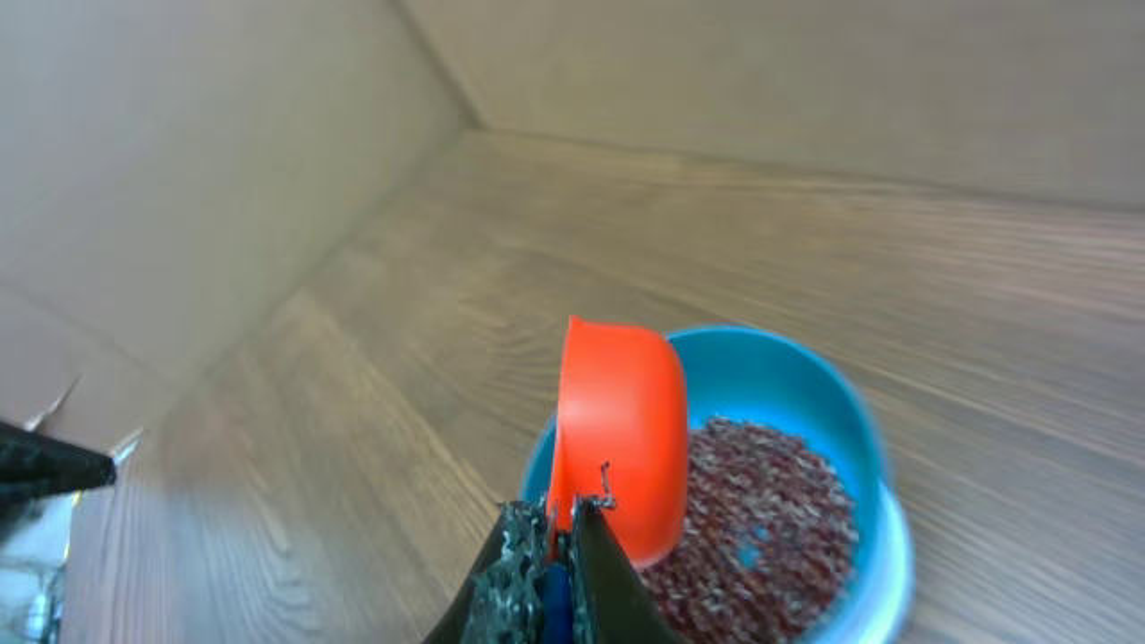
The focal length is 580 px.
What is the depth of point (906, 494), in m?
0.303
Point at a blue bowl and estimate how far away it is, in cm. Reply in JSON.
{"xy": [761, 381], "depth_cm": 30.3}
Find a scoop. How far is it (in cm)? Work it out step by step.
Position in the image: (621, 399)
Opposite edges: (555, 437), (685, 450)
Apparent size = √((685 − 555)² + (450 − 437)²) = 131 px
Actual size ≈ 2.9 cm
Depth = focal length × actual size ÷ apparent size = 580 × 2.9 ÷ 131 = 12.8 cm
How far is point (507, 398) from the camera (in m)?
0.504
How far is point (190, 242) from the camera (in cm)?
80.9
